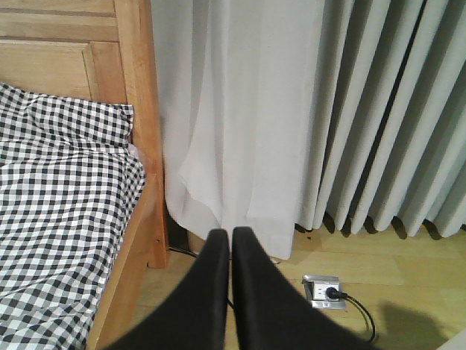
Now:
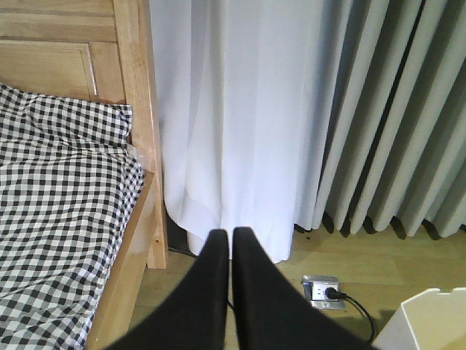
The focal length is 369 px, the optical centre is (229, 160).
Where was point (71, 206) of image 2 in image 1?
[73, 205]
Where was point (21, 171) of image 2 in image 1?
[22, 170]
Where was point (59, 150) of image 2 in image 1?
[60, 150]
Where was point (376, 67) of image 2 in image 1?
[377, 67]
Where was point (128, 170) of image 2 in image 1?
[129, 170]
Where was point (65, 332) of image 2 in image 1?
[66, 331]
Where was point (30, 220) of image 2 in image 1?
[31, 219]
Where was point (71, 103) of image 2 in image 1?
[72, 103]
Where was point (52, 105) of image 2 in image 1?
[54, 105]
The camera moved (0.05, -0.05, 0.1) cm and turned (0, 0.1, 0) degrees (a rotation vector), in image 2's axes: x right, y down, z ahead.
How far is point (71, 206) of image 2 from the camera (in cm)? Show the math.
Same point in image 1: (73, 205)
Lens distortion: small
With the camera's turn undone = (73, 205) rotated by (0, -0.1, 0) degrees = (72, 205)
Disparity in x = 72 - 71 = 1 px, too small to triangulate
Estimated depth ~ 71.9 cm
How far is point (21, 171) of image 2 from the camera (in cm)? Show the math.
Same point in image 1: (22, 170)
Lens distortion: small
With the camera's turn undone = (22, 170) rotated by (0, -0.1, 0) degrees = (21, 170)
Disparity in y = 170 - 171 = -1 px, too small to triangulate
Estimated depth ~ 74.1 cm
